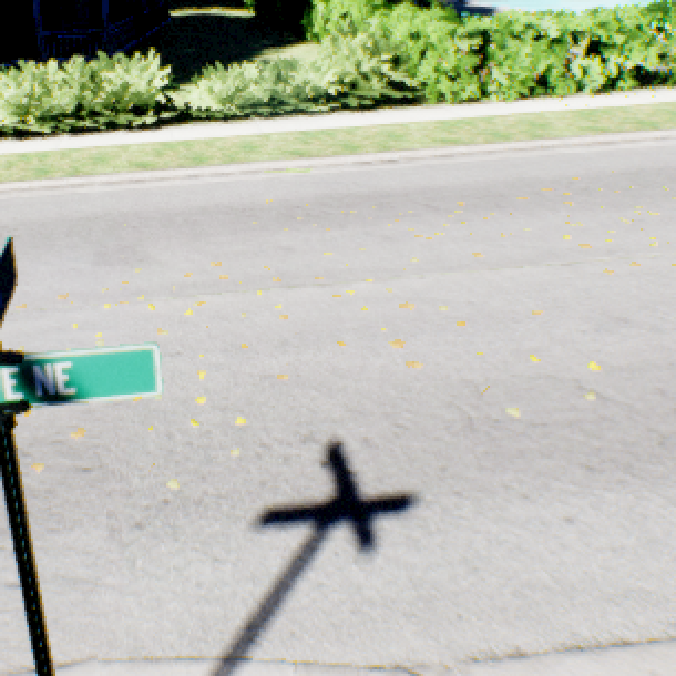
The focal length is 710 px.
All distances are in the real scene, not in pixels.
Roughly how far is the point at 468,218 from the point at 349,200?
167cm

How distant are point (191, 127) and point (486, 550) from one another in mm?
11180

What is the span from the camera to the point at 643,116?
14.0 m

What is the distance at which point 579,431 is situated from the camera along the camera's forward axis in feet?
19.3

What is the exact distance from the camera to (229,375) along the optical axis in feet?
20.6

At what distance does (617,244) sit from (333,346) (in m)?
4.06

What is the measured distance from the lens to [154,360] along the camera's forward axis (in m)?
2.12

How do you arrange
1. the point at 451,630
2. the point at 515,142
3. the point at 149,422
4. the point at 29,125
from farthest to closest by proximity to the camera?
1. the point at 29,125
2. the point at 515,142
3. the point at 149,422
4. the point at 451,630

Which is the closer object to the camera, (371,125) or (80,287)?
(80,287)

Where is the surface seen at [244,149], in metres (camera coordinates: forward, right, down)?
(12.26, -1.64, -3.37)

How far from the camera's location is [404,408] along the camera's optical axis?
19.6 feet

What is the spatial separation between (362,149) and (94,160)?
15.5 feet

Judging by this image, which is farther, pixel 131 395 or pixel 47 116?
pixel 47 116

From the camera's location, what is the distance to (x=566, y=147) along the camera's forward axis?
1266cm

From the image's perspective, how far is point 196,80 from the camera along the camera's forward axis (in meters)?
14.7

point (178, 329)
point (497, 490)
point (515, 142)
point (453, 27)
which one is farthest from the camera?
point (453, 27)

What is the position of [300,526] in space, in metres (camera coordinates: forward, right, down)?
(4.86, -0.28, 1.14)

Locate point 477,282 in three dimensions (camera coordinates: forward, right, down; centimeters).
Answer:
(798, 142, -65)

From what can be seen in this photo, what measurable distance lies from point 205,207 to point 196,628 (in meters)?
6.81

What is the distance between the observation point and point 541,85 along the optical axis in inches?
674

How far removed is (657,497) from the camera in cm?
532

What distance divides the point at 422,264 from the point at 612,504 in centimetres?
368
